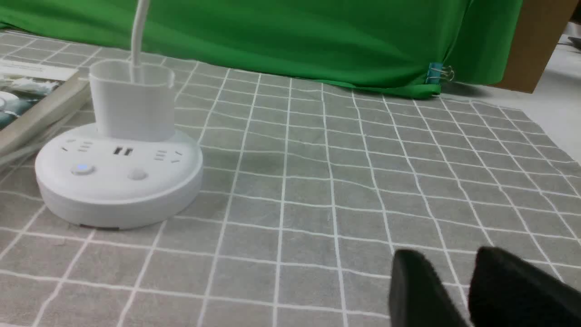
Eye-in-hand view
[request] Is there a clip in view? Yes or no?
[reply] Yes
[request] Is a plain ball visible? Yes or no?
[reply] No
